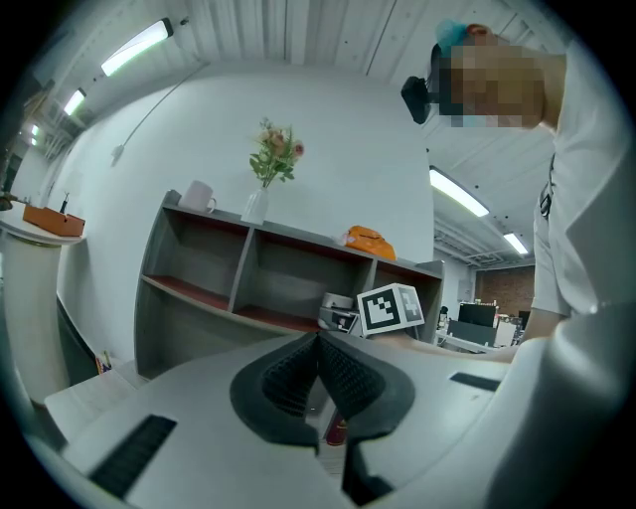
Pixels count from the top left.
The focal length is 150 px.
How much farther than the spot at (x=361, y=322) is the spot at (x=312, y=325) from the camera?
16.2 centimeters
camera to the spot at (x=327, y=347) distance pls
9.4 centimeters
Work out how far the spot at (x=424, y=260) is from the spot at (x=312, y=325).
50.3 centimeters
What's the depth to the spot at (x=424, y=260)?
53.6 centimeters
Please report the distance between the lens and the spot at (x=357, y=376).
6.4 centimeters
